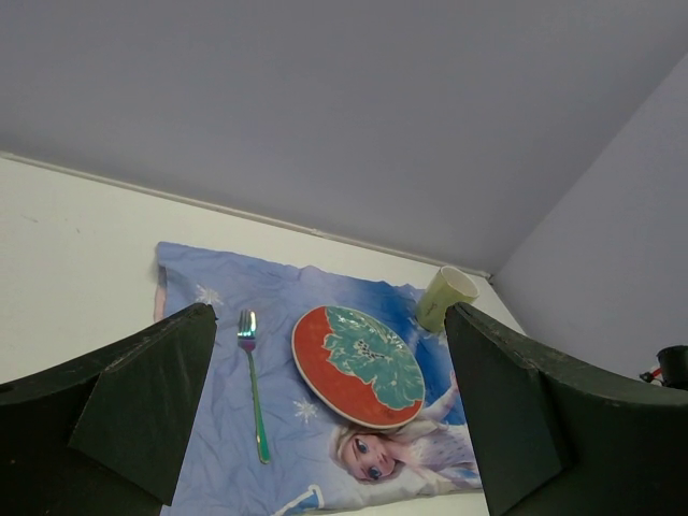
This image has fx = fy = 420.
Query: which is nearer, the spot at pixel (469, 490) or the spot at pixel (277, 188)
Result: the spot at pixel (469, 490)
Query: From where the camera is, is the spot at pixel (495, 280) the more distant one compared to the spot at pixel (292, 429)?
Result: yep
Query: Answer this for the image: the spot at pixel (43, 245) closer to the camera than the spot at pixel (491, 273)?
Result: yep
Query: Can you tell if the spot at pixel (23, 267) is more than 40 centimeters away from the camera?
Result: yep
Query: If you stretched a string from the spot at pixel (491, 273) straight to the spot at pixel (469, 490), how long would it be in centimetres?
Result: 72.0 centimeters
